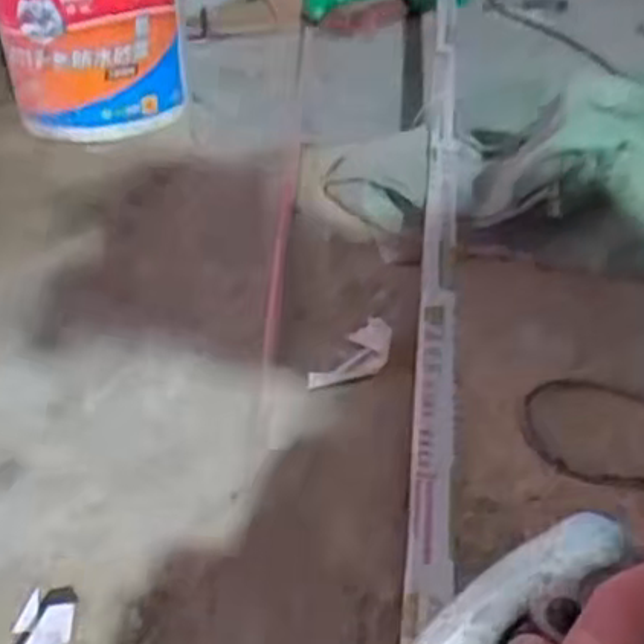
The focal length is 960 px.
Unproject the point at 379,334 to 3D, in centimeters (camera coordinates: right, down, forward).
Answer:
(5.6, 1.3, 95.7)

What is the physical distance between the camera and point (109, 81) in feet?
4.763

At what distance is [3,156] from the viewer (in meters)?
1.506

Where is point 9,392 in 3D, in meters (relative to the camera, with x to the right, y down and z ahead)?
(-0.298, 0.068, 0.903)

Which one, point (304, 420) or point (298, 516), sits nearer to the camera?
point (298, 516)

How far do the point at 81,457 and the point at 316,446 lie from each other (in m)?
0.220

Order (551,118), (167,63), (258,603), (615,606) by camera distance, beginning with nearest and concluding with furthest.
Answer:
(615,606) → (258,603) → (551,118) → (167,63)

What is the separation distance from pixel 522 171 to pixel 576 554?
710mm

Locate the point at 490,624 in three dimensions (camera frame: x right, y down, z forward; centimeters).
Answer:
(6.0, 10.8, 34.2)

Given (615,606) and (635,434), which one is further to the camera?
(635,434)

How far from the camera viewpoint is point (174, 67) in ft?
4.911

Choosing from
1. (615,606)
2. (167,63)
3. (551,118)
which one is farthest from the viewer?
(167,63)

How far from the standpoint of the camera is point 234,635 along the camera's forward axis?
65.7cm

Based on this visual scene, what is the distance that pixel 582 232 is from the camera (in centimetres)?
101.5

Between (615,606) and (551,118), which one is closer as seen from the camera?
(615,606)

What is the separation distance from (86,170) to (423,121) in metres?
0.549

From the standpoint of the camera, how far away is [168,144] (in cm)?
146.5

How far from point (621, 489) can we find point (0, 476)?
1.703 feet

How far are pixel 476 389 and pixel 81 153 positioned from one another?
88.9 centimetres

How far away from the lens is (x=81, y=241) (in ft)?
3.922

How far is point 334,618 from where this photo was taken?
66.6 centimetres

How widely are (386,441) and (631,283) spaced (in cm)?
36.7

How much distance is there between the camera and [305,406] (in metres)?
0.864
